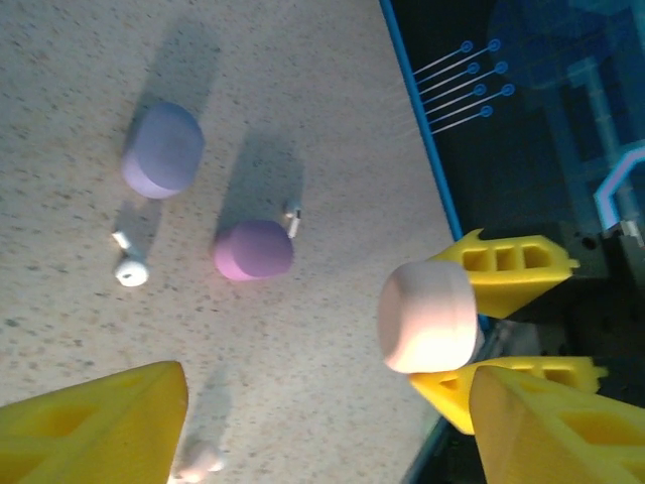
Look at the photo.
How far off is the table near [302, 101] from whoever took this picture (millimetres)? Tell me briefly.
Maybe 394 millimetres.
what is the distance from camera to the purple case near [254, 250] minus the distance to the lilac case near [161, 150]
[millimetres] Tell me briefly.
36 millimetres.
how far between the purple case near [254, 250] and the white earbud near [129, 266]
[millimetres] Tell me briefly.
Around 78 millimetres, point to point.
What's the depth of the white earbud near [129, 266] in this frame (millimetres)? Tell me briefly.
Its depth is about 211 millimetres.
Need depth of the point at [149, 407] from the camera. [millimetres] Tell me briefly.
Somewhere near 75 millimetres.
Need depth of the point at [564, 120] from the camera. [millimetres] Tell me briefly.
581 millimetres, roughly.
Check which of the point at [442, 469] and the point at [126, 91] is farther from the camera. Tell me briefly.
It's the point at [442, 469].
